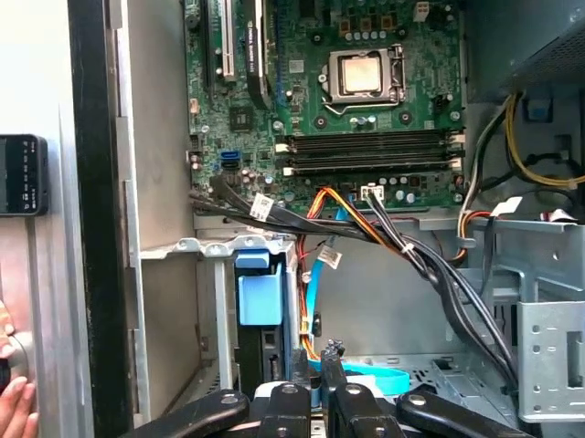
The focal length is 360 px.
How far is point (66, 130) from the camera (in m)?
0.355
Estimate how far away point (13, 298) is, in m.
0.364
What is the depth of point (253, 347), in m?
0.195
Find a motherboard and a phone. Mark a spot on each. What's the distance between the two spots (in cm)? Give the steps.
Motherboard: at (315, 95), depth: about 32.3 cm
Phone: at (23, 152), depth: about 34.4 cm
Difference across the image: about 28.4 cm
Depth difference = 34.4 - 32.3 = 2.1 cm
Total distance = sqrt(difference across the image^2 + depth difference^2) = sqrt(28.4^2 + 2.1^2) = 28.5 cm
